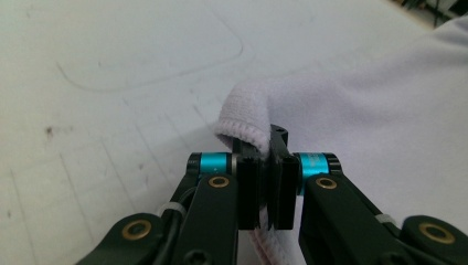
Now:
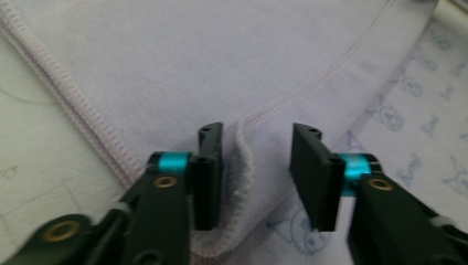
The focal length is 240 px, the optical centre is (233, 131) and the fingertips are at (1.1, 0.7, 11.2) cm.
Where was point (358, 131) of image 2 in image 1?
[335, 133]
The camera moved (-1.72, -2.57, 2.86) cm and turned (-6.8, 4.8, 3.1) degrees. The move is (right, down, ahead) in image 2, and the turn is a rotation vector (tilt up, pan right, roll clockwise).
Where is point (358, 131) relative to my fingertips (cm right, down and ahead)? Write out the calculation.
Same point in image 1: (335, 133)
Lens distortion: small
Without the rotation = (335, 133) rotated by (6.8, -4.8, -3.1) degrees = (312, 100)
Disparity in x = 312 - 358 = -46 px
Pixels from centre = 312 - 233 = 79 px
Depth = (focal length · move right - pixels from centre · move ahead) / disparity = (240 · (-1.72) - 79 · 2.86) / (-46) = (-412.8 - 225.94) / (-46) = -638.74 / (-46) = 13.9 cm
Right of the camera = (x - centre x) · depth / focal length = (358 - 233) · 13.9 / 240 = 7.2 cm
Down from the camera = (y - centre y) · depth / focal length = (131 - 131) · 13.9 / 240 = 0.0 cm
Offset = (right, down, depth) - fingertips = (7.2, 0.0, 13.9) - (1.1, 0.7, 11.2) = (6.1, -0.7, 2.7) cm
If I closed now, would that point be between the fingertips? no
